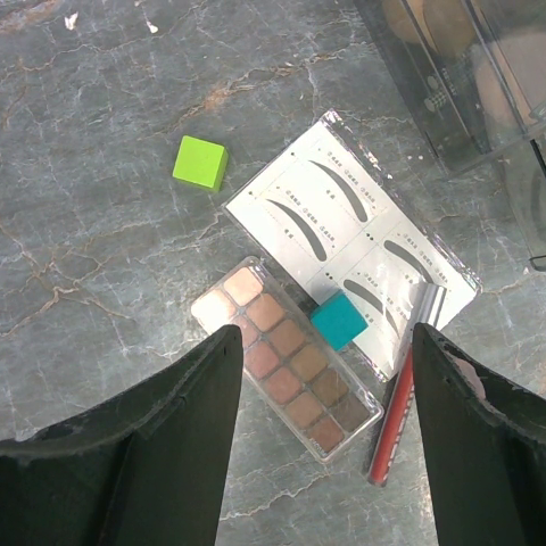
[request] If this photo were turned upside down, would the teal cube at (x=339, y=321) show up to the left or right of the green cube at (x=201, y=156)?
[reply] left
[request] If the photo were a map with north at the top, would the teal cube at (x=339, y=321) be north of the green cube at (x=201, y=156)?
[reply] no
